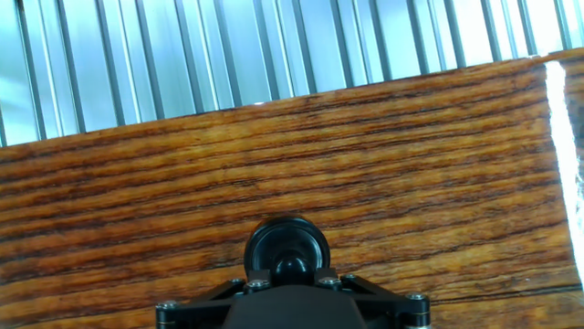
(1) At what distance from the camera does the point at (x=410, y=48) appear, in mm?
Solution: Around 439 millimetres.
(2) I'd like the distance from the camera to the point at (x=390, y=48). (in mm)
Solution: 439 millimetres or so.
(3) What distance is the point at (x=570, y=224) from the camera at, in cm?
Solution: It's about 44.1 centimetres away.
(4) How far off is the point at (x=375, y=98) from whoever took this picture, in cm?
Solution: Roughly 43.5 centimetres.
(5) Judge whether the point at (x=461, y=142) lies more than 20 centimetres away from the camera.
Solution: Yes
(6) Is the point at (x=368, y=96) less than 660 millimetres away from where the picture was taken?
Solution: Yes
